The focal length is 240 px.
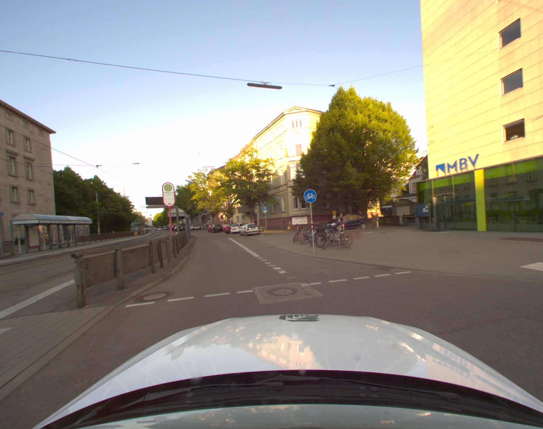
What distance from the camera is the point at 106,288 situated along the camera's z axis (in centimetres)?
656

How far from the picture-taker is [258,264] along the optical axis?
943cm

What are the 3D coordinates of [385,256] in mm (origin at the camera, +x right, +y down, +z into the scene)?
(4424, 1584, 8955)

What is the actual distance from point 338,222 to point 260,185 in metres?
14.4

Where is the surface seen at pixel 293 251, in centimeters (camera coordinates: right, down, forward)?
(122, 190, 1265)

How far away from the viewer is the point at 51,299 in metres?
6.11

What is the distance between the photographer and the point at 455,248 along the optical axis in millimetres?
9021

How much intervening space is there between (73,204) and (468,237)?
73044 millimetres

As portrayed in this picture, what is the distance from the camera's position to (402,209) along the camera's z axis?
3851 cm

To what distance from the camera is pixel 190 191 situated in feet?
179

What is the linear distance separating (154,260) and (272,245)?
31.2 feet

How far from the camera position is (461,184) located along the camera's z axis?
15.4 metres

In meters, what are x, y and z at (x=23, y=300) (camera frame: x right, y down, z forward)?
(-5.64, 1.96, 6.14)

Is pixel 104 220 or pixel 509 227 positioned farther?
pixel 104 220

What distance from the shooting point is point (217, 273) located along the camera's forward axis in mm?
7973

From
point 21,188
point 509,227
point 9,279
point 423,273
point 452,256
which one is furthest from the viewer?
point 21,188

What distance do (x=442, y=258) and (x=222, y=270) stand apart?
24.9ft

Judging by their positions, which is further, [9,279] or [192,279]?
[9,279]

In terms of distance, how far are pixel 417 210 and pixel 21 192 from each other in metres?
54.9

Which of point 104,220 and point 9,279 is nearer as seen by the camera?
point 9,279

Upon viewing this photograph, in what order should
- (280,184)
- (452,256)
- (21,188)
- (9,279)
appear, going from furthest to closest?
(21,188) → (280,184) → (9,279) → (452,256)

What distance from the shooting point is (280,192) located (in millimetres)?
36407

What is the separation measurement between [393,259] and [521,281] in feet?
11.4
